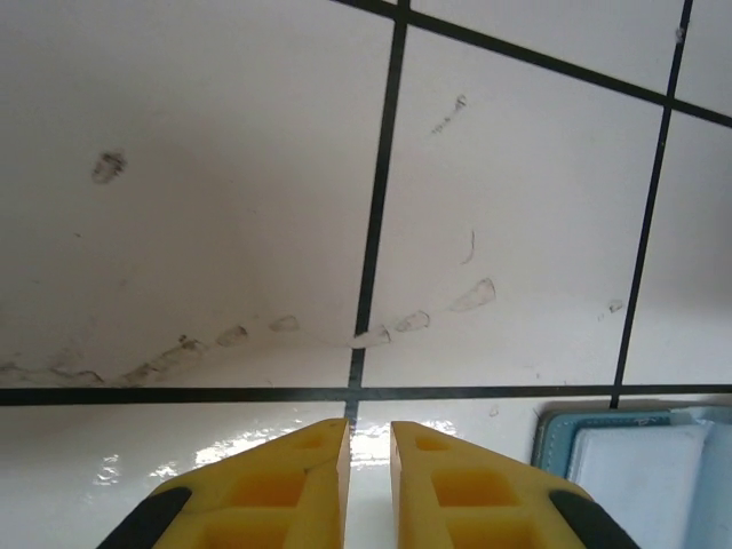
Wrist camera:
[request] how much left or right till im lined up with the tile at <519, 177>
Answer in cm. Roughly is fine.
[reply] right: 4
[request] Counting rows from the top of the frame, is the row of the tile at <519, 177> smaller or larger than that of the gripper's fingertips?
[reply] smaller
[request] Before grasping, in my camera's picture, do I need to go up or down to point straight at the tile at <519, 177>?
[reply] up
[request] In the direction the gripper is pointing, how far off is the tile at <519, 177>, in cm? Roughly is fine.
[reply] 6
